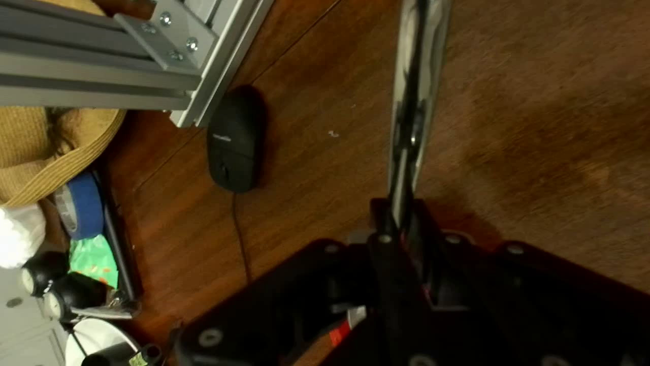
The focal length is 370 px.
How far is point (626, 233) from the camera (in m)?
0.250
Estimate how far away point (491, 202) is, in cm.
28.4
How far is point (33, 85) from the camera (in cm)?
23.6
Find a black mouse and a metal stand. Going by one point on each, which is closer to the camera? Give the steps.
Black mouse: at (237, 123), depth ≈ 34.8 cm
Metal stand: at (84, 60), depth ≈ 25.4 cm
Compare the depths: 25.4 < 34.8
Closer to the camera: metal stand
